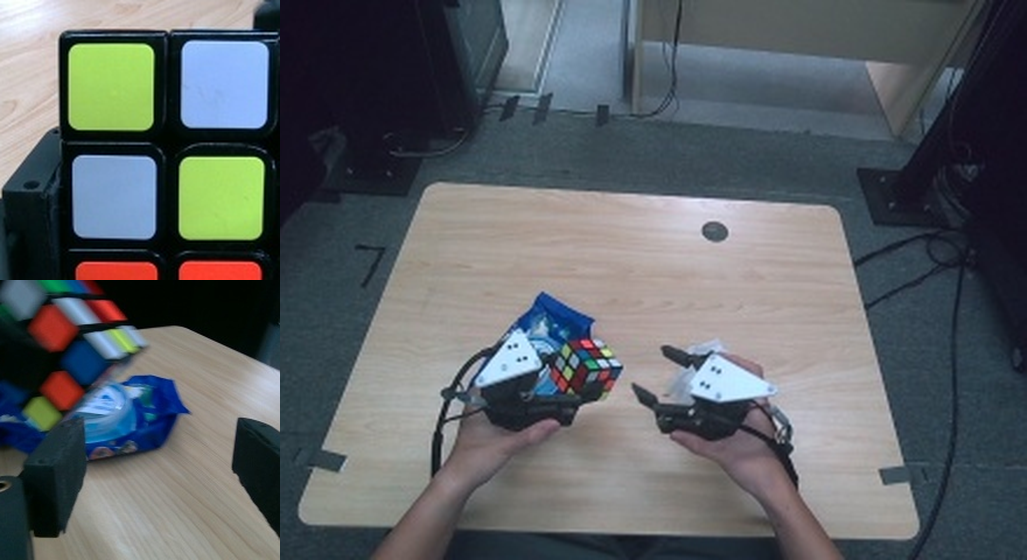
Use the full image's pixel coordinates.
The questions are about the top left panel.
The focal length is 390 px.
- What's the distance to the spot at pixel (x=62, y=140) from the camera position? Answer in meters. Format: JSON
- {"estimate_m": 0.077}
- Taking depth into account, what's the distance between the spot at pixel (x=42, y=28) and the cube at (x=219, y=188)? Answer in meters. Format: JSON
- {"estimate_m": 0.349}
- What's the camera depth reading for the cube at (x=219, y=188)? Answer in meters. Format: JSON
- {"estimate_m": 0.074}
- Estimate the distance between the camera and the spot at pixel (x=29, y=136). Answer in meters. Format: JSON
- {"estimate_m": 0.273}
- depth of the spot at pixel (x=150, y=228)
Answer in meters. Format: JSON
- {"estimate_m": 0.077}
